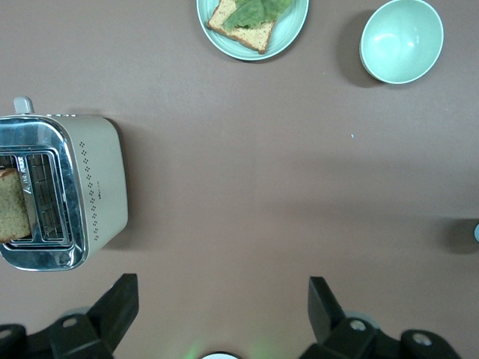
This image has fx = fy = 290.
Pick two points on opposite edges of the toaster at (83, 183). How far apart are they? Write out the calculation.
True size ≈ 17.4 cm
Edges: (22, 183), (125, 183)
Size in pixels = 125 - 22 = 103 px
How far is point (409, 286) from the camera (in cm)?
63.8
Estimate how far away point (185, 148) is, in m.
0.59
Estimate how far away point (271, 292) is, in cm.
65.8
